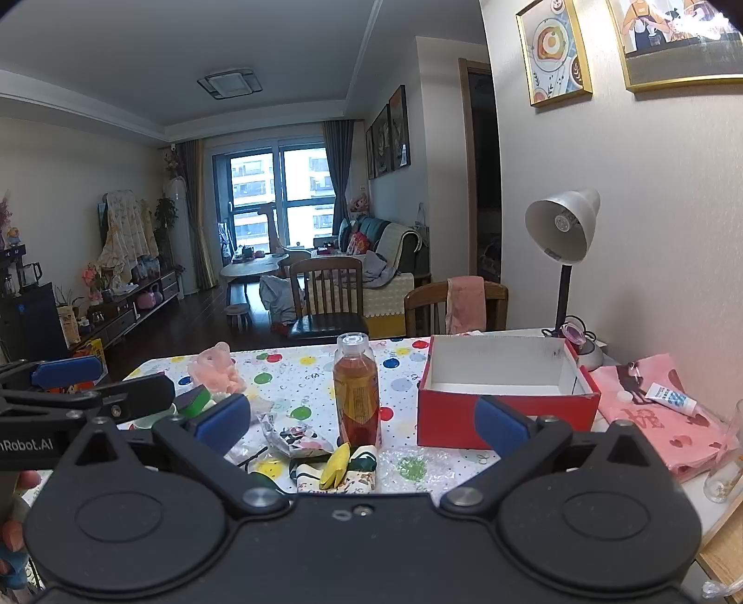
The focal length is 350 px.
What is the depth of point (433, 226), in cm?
227.5
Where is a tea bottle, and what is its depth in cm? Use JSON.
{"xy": [356, 395], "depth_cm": 47.6}
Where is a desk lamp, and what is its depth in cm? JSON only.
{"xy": [564, 227], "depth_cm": 55.2}
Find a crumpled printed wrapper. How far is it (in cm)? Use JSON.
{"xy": [297, 439], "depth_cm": 50.2}
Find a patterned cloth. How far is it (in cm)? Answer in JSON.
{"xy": [359, 482], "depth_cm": 40.6}
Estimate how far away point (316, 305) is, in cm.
216.4
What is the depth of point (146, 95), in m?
2.565
